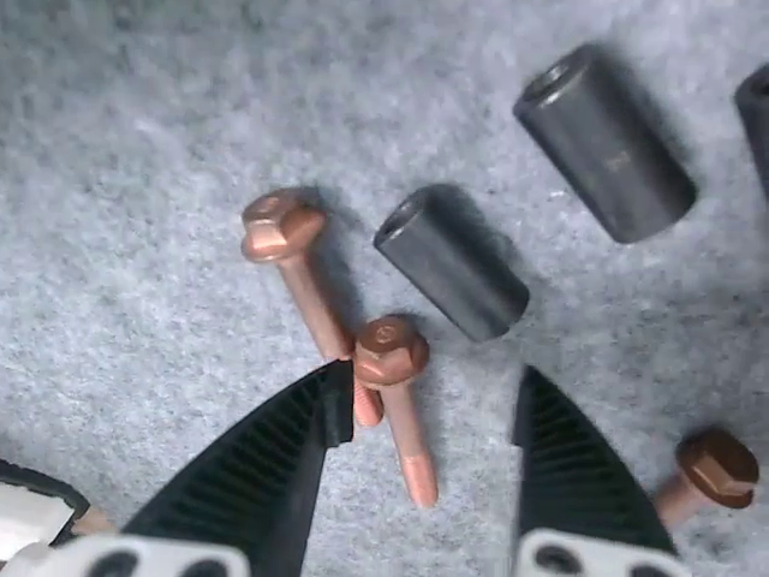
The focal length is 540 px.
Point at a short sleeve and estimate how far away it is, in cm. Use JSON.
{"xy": [451, 280], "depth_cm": 11.6}
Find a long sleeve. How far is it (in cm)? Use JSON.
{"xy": [607, 144], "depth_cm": 9.5}
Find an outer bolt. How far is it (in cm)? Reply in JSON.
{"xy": [709, 473], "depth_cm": 13.9}
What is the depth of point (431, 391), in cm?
15.8
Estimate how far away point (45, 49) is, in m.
0.119
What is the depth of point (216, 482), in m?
0.090
